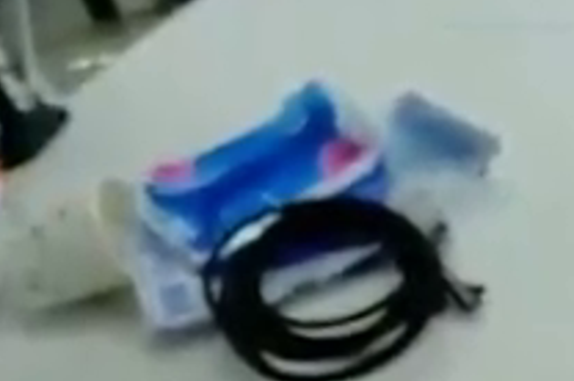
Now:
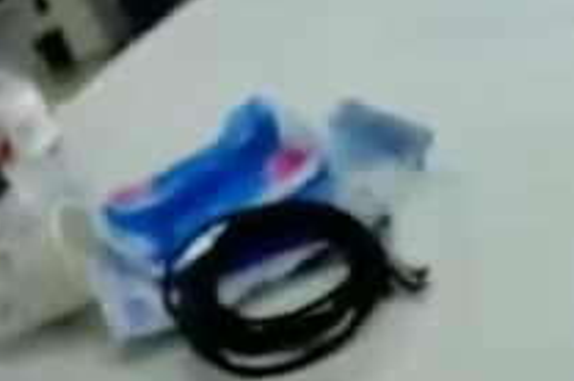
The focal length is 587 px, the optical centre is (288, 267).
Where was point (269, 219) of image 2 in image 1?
[319, 215]
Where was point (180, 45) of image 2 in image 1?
[233, 12]
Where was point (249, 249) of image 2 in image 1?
[297, 246]
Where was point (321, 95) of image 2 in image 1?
[381, 86]
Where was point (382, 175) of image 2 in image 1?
[441, 179]
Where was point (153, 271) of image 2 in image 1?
[194, 258]
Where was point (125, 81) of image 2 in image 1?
[171, 49]
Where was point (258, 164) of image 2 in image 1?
[311, 153]
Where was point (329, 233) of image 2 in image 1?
[382, 236]
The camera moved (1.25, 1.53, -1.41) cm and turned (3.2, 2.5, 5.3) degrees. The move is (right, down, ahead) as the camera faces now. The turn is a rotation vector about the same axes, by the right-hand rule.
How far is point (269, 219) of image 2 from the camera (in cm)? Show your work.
In image 1: (319, 215)
Lens distortion: small
Without the rotation = (319, 215) rotated by (-3.2, -2.5, -5.3) degrees = (290, 246)
Shift in y = 246 - 219 = 27 px
Pixels from centre = 246 - 267 = -21 px
Depth = (focal length * move down - pixels from centre * move ahead) / shift = (587 * 1.53 - (-21) * (-1.41)) / 27 = (898.11 - 29.61) / 27 = 868.5 / 27 = 32.2 cm
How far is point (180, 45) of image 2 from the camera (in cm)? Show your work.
In image 1: (233, 12)
Lens distortion: too large to triangulate
Estimated depth: about 74.7 cm
